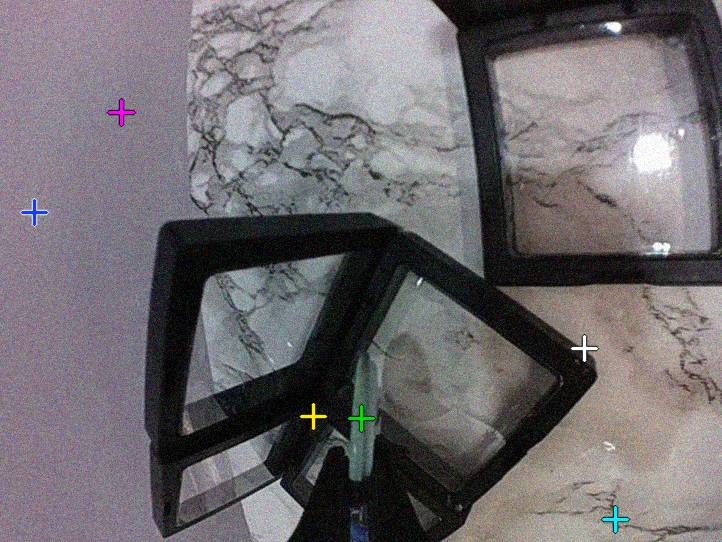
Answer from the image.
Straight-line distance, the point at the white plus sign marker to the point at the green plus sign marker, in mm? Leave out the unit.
62
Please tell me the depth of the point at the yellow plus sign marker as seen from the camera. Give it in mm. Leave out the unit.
140
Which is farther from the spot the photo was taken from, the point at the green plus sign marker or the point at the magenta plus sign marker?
point at the magenta plus sign marker
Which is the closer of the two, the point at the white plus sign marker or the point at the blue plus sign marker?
point at the white plus sign marker
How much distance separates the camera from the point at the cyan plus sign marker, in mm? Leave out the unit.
85
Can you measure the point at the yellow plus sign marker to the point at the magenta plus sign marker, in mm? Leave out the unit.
192
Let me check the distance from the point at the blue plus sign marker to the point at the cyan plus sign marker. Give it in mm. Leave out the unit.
275
